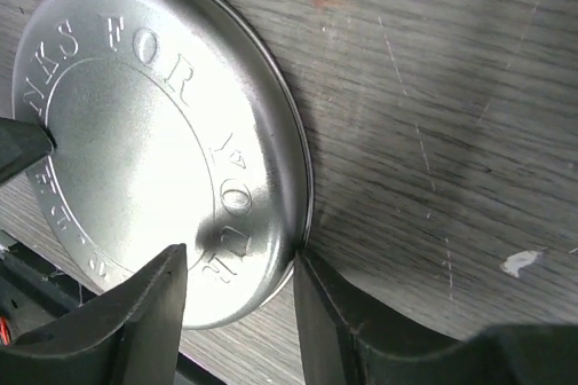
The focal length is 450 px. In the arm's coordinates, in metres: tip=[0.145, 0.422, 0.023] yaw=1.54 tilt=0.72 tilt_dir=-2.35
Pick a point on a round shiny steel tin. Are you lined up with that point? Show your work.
Round shiny steel tin: pixel (161, 99)
Going straight down, the gripper lands at: (239, 256)
Gap right in the picture ≈ -0.026 m
Gap up in the picture ≈ 0.050 m
Picture right, in the arm's axes = (cos(yaw), sin(yaw)) = (cos(1.54), sin(1.54)) = (0.031, 1.000)
Picture up, in the arm's axes = (-sin(yaw), cos(yaw)) = (-1.000, 0.031)
Move = gap right * picture right + gap up * picture up = -0.026 * (0.031, 1.000) + 0.050 * (-1.000, 0.031) = (-0.051, -0.024) m
New position = tip + move = (0.145, 0.422) + (-0.051, -0.024) = (0.094, 0.398) m
Distance to move = sqrt((-0.051)^2 + (-0.024)^2) = 0.056 m
Lined up (within 0.02 m)? 0.056 >= 0.02, so no
